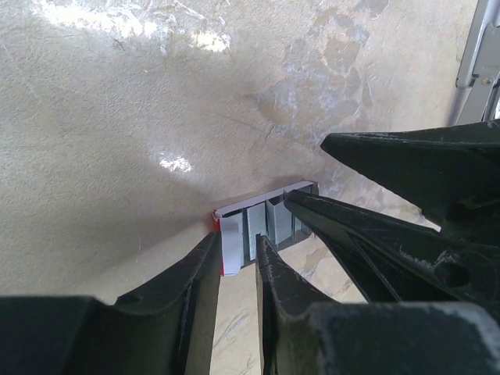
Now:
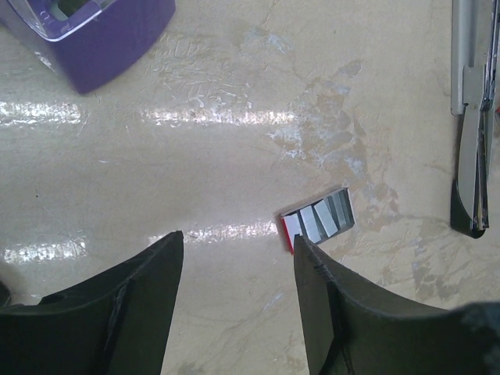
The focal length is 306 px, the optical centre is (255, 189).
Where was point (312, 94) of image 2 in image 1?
[321, 34]
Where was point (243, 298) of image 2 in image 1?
hidden
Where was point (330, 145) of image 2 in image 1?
[330, 119]
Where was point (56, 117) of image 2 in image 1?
out of view
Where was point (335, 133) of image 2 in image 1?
[340, 100]
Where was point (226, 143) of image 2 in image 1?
[181, 108]
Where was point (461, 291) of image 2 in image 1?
hidden
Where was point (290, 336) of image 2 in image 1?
[248, 358]
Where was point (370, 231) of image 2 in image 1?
hidden
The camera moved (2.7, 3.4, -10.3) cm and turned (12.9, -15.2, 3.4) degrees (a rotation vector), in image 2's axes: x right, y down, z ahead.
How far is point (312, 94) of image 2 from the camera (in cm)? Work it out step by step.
Same point in image 1: (321, 34)
Lens distortion: small
Without the rotation = (321, 34) rotated by (-12.9, 15.2, -3.4) degrees = (396, 98)
Disparity in x = 396 - 312 = 84 px
Pixels from centre = 396 - 255 = 141 px
Depth = (focal length × move right - pixels from centre × move ahead) / disparity = (306 × 2.7 - 141 × (-10.3)) / 84 = (826.2 - (-1452.3)) / 84 = 2278.5 / 84 = 27.1 cm
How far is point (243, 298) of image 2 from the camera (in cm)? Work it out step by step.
Same point in image 1: hidden, so can't triangulate
Depth ≈ 26.8 cm
